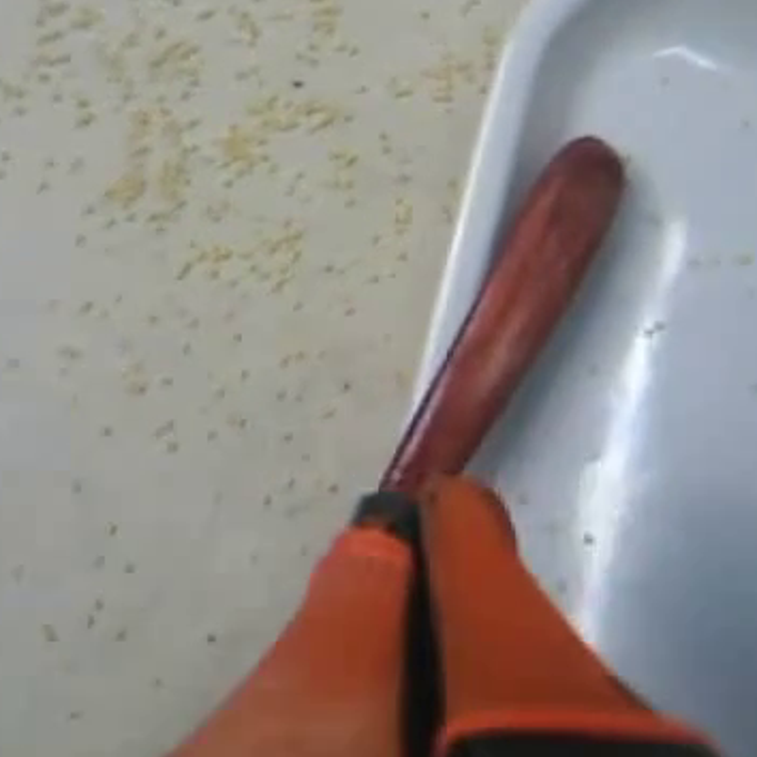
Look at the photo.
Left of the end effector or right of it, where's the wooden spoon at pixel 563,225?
Right
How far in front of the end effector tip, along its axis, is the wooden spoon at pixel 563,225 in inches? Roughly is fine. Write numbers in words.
Three inches
